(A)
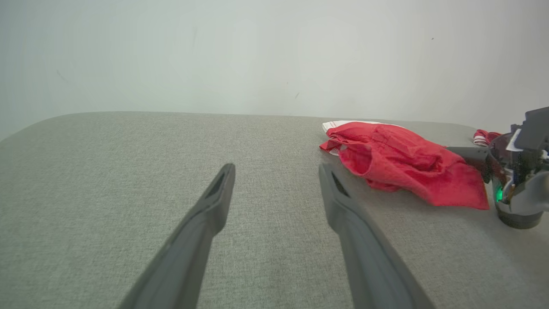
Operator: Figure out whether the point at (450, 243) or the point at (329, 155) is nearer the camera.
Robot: point at (450, 243)
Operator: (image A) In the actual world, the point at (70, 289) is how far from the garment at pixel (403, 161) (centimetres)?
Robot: 29.8
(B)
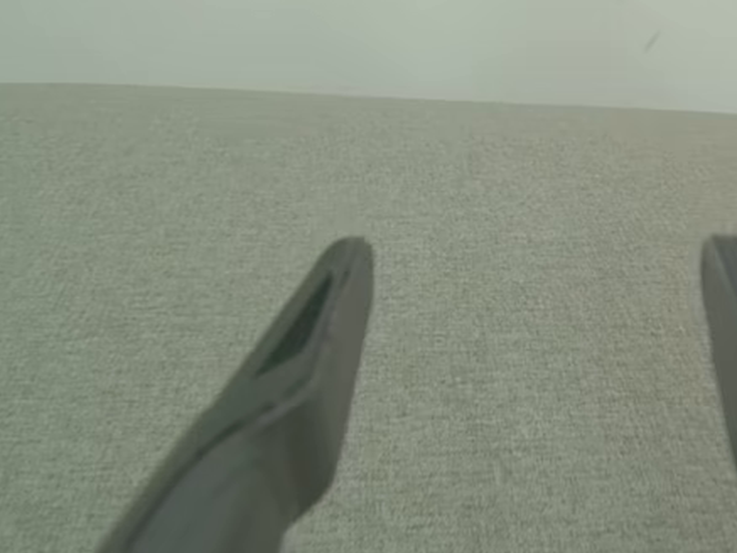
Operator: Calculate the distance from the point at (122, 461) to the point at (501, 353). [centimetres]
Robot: 11.0
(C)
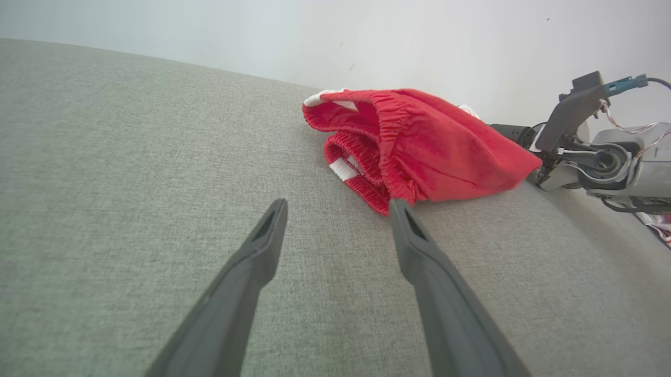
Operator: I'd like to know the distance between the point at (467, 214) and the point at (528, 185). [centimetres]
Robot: 13.0
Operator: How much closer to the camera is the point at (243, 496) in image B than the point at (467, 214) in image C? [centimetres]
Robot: 11.7
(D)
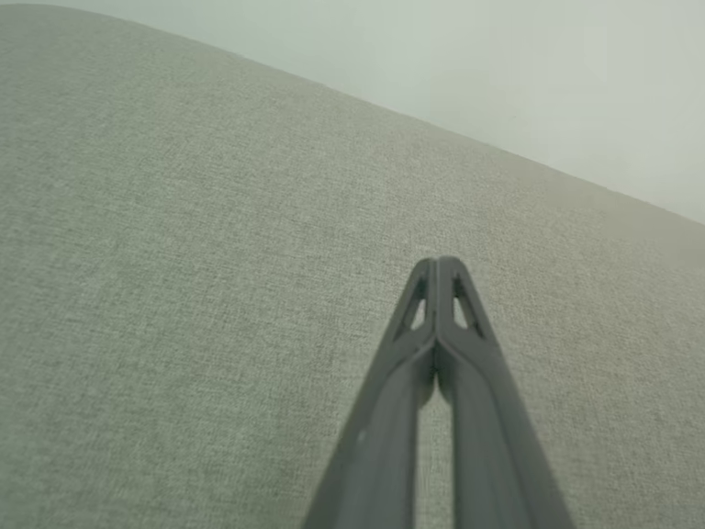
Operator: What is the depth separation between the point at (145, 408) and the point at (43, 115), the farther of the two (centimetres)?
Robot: 9.4
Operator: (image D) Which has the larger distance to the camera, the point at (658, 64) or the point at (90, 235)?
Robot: point at (658, 64)
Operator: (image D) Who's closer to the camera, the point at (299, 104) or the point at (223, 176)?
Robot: point at (223, 176)
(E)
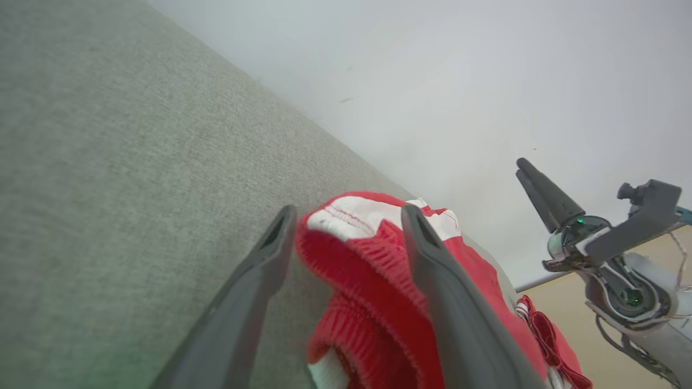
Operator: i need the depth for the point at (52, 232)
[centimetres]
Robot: 7.1
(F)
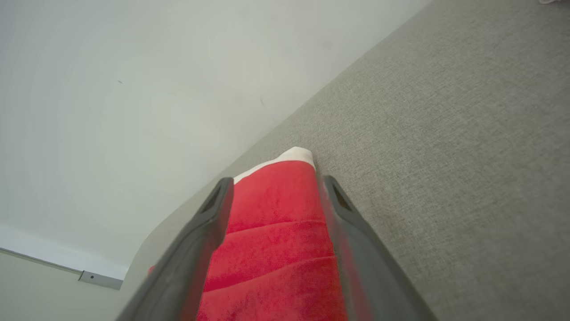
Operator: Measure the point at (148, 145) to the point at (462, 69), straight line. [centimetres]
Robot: 59.6
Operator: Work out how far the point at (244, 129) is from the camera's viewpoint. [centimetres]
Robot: 50.8
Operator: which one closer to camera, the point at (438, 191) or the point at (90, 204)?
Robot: point at (438, 191)
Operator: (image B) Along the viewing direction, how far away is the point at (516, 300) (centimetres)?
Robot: 28.2
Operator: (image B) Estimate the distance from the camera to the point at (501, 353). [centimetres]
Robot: 26.1
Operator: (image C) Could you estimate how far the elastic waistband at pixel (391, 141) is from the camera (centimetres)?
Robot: 14.5
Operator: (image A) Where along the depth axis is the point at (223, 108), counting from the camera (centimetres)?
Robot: 55.2
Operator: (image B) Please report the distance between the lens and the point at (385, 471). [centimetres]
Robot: 22.9
